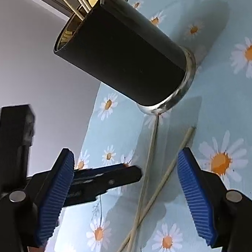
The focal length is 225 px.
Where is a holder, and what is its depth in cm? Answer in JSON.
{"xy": [126, 56], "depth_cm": 25.7}
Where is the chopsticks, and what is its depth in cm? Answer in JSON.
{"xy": [163, 182], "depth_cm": 25.1}
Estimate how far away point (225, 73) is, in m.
0.252
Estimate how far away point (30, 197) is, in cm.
7.7
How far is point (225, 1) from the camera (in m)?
0.306
